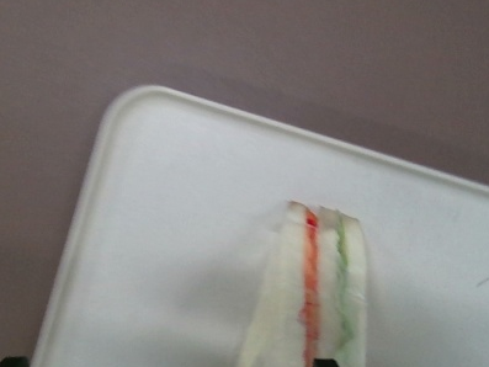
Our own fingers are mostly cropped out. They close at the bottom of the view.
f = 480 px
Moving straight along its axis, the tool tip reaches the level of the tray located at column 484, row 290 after 13.8 cm.
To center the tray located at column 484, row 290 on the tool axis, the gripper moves 18.9 cm right and 2.2 cm down.
